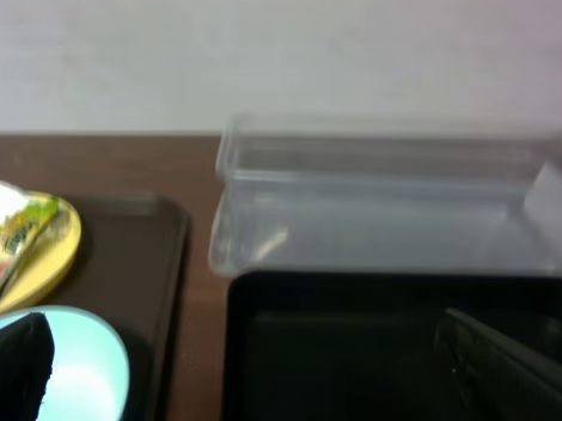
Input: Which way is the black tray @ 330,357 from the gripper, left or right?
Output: right
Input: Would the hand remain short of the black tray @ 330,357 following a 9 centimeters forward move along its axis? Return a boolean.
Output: true
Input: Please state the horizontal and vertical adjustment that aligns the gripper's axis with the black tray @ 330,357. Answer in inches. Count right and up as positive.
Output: (2.6, -5.5)
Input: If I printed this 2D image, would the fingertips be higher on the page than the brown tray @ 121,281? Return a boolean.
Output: false
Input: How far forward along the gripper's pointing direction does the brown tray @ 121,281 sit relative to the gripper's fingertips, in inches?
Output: 7.9
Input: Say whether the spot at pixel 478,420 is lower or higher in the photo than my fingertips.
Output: lower
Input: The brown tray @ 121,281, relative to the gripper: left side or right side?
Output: left
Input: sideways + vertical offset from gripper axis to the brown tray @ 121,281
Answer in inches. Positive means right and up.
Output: (-3.9, -5.0)
